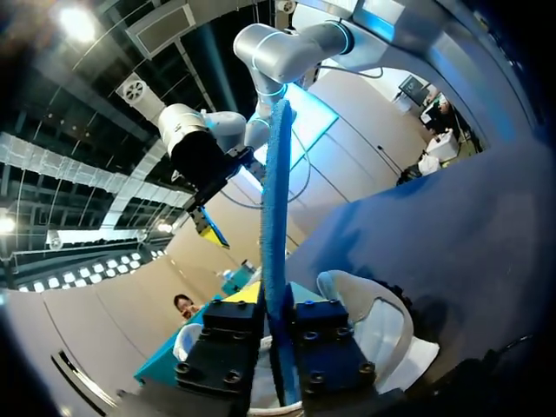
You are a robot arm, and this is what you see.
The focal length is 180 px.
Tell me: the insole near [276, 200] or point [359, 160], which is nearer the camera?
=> The insole near [276, 200].
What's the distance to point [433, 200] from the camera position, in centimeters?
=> 23.6 cm or so.
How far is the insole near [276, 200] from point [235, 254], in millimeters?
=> Close to 2351 mm.
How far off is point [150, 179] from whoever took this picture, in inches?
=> Depth: 197.2 in.
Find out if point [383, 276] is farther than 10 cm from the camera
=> Yes
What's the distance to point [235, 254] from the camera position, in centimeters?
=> I'd say 231.0 cm.
